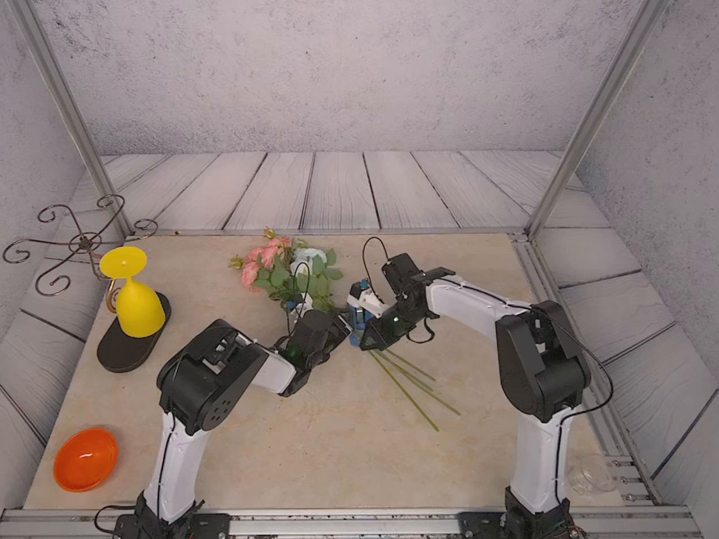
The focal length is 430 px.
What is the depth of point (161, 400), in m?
0.564
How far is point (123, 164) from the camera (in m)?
1.107
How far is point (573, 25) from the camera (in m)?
0.859
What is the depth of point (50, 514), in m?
0.776
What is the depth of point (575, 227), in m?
1.098
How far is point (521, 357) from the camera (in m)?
0.536
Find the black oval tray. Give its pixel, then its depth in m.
(115, 350), 0.973 m
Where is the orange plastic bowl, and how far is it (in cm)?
(86, 459), 81.7 cm
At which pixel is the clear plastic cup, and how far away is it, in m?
(596, 473), 0.812 m
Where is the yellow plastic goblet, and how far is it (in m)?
(141, 316), 0.783 m
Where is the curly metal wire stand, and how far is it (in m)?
(111, 206), 1.176 m
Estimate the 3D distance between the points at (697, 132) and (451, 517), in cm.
80.6
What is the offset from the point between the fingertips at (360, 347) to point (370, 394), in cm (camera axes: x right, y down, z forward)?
1.9, 9.9, -1.3
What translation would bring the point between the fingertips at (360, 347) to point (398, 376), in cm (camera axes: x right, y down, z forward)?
7.3, 5.0, -5.2
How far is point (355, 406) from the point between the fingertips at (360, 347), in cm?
12.4
